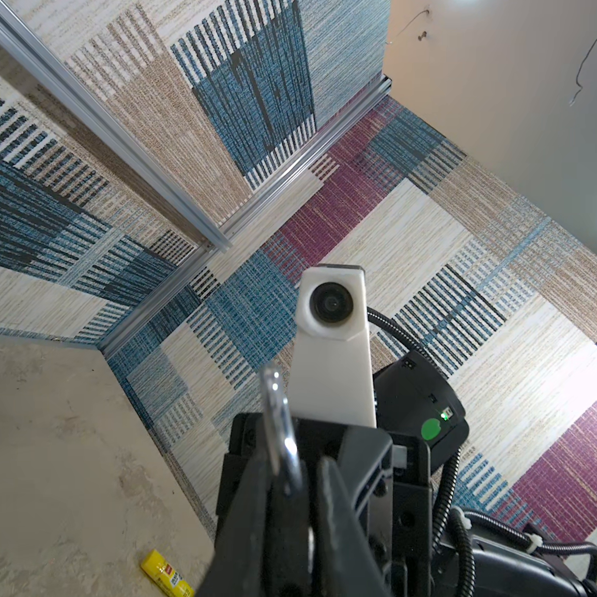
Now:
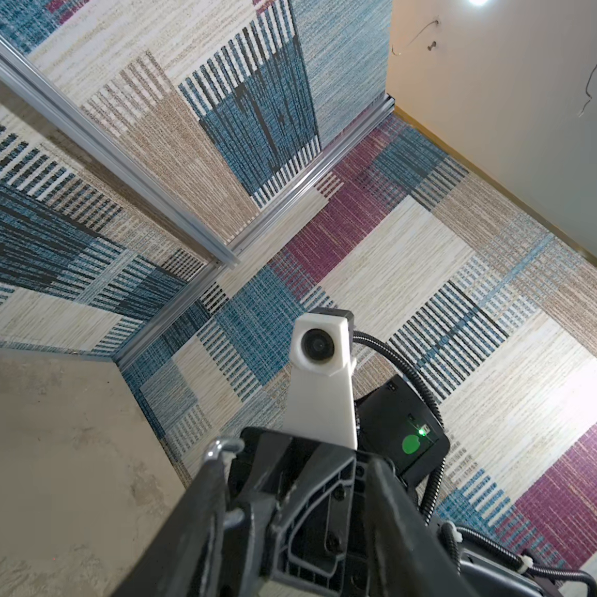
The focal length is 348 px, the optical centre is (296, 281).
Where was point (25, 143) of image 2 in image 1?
[0, 101]
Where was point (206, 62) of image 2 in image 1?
[201, 23]
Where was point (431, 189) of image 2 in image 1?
[428, 172]
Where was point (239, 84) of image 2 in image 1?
[235, 50]
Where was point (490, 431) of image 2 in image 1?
[487, 415]
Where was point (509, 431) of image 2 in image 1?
[507, 415]
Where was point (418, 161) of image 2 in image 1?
[416, 143]
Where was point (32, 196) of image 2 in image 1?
[9, 162]
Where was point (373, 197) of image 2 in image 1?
[369, 180]
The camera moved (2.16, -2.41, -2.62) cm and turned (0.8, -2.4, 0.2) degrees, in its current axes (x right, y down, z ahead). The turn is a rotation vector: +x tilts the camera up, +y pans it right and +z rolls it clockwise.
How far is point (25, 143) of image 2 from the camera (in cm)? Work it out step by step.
In image 1: (0, 101)
Lens distortion: small, but non-square pixels can throw off triangulation
Depth ≈ 44.6 cm
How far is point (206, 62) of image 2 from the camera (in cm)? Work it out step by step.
In image 1: (201, 23)
Lens distortion: small, but non-square pixels can throw off triangulation
Depth ≈ 52.0 cm
